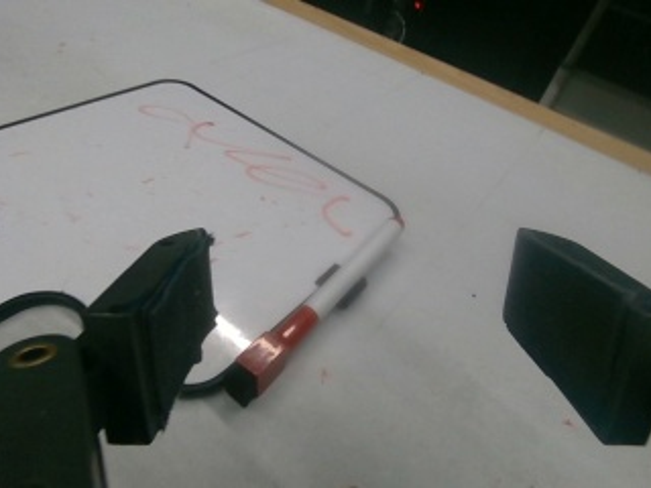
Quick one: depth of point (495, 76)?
1639 mm.
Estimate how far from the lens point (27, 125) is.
254 mm.
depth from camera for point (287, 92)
342 mm.
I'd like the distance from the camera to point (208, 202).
231 mm.
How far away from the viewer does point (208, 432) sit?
153 mm.
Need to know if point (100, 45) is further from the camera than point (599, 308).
Yes.
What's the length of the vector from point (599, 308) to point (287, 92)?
306 mm.
